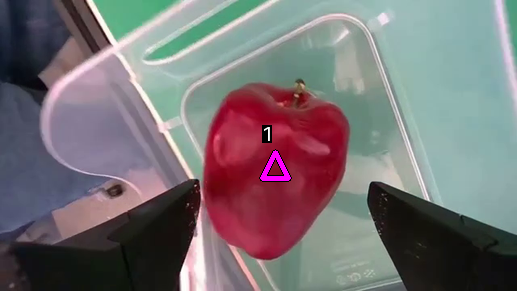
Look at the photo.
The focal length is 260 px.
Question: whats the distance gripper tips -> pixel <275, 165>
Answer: 19 millimeters.

